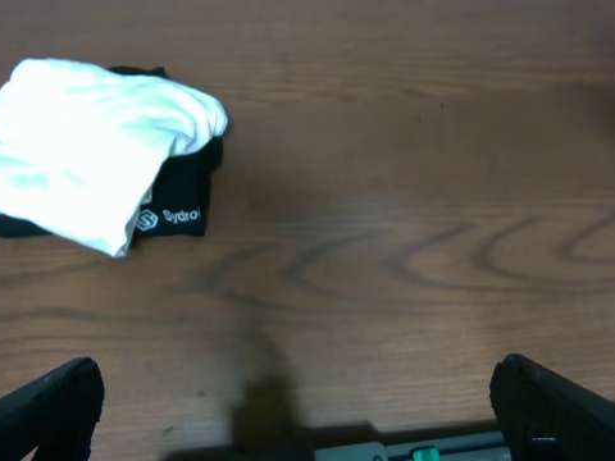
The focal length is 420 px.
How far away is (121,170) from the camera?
1.237 feet

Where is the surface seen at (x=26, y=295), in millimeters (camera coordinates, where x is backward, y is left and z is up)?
(-416, 288, -66)

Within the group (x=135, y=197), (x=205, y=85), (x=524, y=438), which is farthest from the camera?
(x=205, y=85)

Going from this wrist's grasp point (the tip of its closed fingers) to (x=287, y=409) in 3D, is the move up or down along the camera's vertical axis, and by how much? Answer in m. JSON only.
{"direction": "down", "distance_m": 0.135}

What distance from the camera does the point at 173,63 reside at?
0.53 metres

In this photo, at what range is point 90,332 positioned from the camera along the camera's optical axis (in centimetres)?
40.7

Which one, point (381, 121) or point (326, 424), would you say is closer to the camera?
point (326, 424)

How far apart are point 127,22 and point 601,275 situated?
0.66 metres

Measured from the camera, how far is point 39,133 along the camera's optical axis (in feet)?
1.32

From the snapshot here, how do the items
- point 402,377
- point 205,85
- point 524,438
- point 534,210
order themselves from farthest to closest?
point 205,85 > point 534,210 > point 402,377 > point 524,438

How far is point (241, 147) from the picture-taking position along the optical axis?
0.49 metres

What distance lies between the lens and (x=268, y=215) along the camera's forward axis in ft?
1.52

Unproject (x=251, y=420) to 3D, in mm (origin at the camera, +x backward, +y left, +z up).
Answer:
(-387, 52, -178)

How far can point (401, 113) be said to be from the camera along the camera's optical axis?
1.710ft

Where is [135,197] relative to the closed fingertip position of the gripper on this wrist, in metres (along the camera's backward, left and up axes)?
(-0.277, 0.153, 0.063)

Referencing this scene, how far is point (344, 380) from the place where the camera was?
40.4 cm

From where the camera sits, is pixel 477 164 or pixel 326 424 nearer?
pixel 326 424

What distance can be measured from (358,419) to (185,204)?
0.27 meters

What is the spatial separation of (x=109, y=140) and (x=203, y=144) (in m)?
0.09

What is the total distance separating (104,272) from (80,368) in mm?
382

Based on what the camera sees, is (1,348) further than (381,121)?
No

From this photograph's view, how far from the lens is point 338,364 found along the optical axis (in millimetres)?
409

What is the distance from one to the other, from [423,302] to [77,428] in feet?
1.28

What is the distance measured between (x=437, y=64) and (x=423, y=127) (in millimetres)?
104

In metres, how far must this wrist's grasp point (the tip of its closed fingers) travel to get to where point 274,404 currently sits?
0.33

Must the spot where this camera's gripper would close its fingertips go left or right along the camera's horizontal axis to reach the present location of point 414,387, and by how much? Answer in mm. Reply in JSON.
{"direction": "right", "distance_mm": 107}

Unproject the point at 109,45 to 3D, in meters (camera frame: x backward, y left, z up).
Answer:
(-0.537, 0.261, 0.243)
